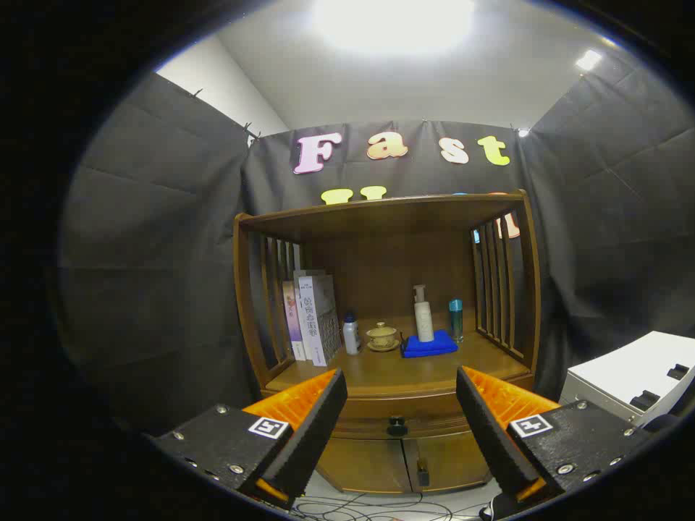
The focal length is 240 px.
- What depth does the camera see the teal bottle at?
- 22.6 inches
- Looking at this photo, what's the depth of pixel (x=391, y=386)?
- 15.3 inches
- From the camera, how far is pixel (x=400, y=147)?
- 52.0 inches
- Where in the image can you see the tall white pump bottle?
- (x=423, y=313)
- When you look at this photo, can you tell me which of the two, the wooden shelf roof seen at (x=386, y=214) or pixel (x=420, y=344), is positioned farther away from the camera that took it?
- Pixel (x=420, y=344)
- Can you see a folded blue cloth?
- Yes
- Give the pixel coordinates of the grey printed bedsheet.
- The camera can't see the grey printed bedsheet from here.
